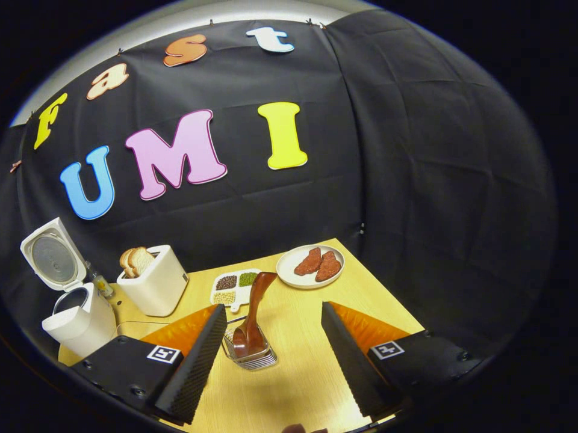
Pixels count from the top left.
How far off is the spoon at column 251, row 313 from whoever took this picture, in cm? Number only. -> 28.0
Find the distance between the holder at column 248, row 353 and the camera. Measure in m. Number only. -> 0.228
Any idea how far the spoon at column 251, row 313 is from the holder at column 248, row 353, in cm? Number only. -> 8.4
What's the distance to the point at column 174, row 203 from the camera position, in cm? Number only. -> 62.5
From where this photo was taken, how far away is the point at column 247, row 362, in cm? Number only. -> 22.4
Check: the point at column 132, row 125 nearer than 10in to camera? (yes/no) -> No.
